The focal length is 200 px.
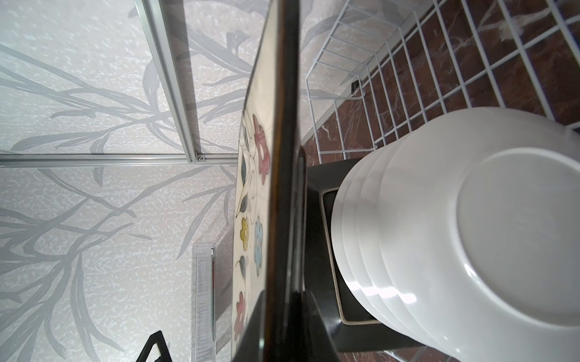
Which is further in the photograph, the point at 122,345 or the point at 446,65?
the point at 122,345

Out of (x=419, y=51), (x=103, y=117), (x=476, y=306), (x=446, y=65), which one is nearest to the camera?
(x=476, y=306)

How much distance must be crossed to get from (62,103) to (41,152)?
0.321m

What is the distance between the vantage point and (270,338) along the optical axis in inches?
2.45

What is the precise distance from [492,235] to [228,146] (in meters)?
0.732

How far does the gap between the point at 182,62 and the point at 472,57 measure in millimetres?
459

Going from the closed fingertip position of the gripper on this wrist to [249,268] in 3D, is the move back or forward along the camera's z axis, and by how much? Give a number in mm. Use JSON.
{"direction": "forward", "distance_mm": 67}

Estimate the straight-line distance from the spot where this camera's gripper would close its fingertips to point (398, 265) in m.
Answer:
0.111

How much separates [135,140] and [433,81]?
763 millimetres

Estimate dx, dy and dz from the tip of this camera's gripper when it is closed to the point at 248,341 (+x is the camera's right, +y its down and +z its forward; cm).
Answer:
(-0.9, -0.7, -3.5)

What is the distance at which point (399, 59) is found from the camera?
1.156 ft

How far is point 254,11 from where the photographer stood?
1.065ft

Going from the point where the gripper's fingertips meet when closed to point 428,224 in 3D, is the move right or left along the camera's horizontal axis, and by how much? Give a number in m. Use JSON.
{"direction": "right", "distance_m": 0.110}

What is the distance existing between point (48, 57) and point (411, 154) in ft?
1.881

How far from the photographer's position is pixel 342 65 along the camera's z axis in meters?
0.448

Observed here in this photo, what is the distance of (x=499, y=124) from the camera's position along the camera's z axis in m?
0.165

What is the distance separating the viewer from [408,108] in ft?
1.108

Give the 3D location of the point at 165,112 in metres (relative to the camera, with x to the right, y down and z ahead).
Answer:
(-0.305, -0.171, 0.534)

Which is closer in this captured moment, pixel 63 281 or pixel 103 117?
pixel 103 117

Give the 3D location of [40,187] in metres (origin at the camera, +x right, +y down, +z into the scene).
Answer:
(-0.765, 0.013, 0.644)

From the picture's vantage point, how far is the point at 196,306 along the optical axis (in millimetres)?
652

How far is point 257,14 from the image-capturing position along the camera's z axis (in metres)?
0.328

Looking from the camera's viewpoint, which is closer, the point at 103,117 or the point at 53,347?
the point at 103,117

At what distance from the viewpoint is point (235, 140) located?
0.724 meters

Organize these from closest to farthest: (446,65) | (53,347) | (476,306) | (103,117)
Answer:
(476,306) → (446,65) → (103,117) → (53,347)

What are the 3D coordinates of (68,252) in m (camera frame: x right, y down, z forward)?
(-0.663, 0.203, 0.629)

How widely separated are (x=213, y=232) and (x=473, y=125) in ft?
2.503
